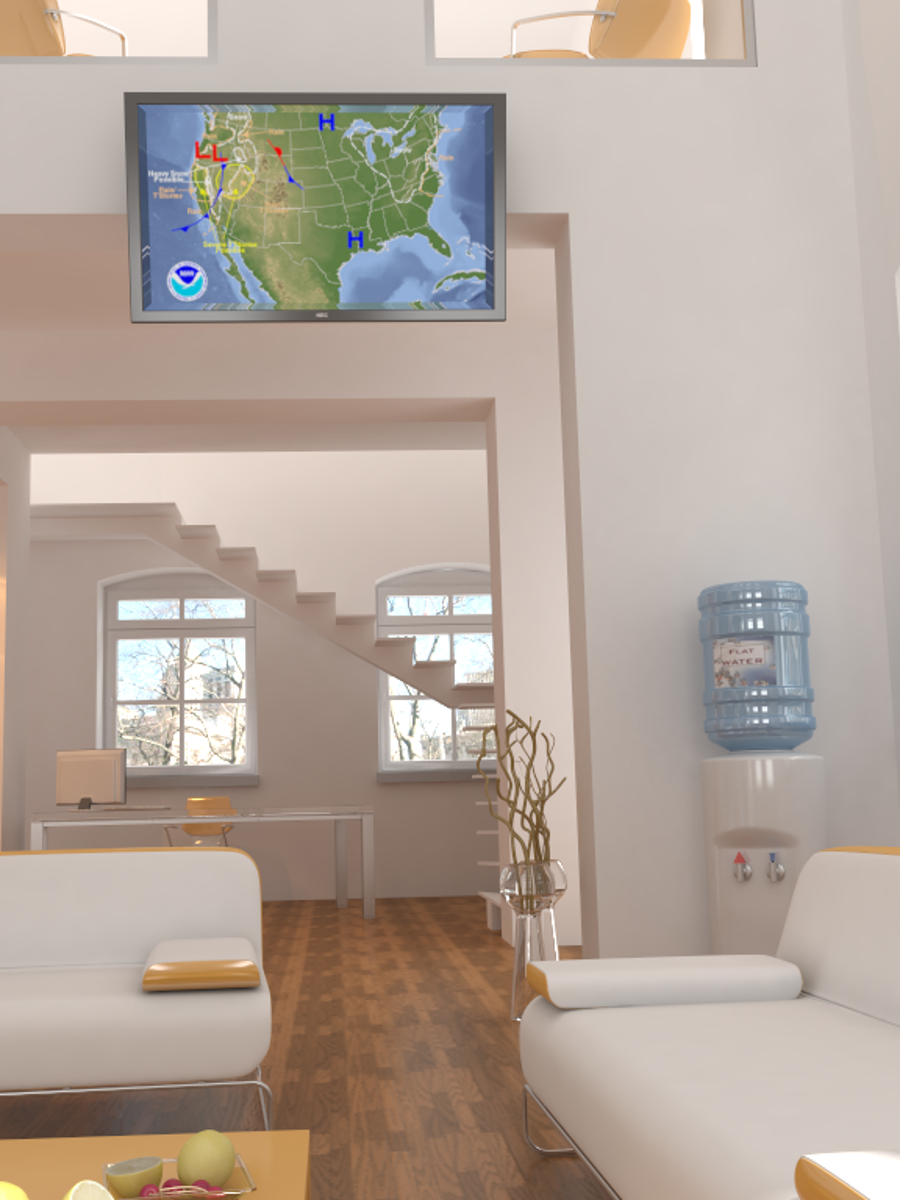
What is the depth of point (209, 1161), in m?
2.212
